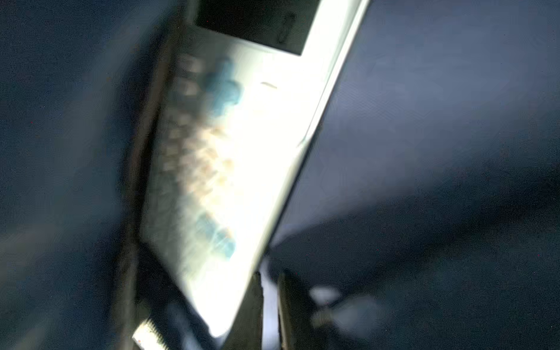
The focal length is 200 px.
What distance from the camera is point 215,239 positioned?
0.10 m

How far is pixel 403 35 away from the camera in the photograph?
0.06 m

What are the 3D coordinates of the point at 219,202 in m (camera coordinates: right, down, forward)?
(-0.028, 0.012, 0.092)

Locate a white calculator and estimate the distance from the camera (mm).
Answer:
(244,135), 81 mm

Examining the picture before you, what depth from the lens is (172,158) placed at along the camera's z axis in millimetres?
103

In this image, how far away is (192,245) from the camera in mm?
104

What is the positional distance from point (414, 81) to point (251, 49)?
2.20 inches

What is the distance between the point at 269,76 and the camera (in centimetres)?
7.3

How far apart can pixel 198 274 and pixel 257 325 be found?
54 millimetres

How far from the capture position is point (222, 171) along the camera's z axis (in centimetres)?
8.8

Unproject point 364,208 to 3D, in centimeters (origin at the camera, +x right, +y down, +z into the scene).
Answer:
(2.8, 1.1, 6.9)

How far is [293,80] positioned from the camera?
69mm

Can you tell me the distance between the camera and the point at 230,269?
0.09 m

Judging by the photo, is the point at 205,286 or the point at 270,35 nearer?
the point at 270,35

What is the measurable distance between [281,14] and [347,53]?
0.03m

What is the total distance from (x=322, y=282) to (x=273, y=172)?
0.04 metres
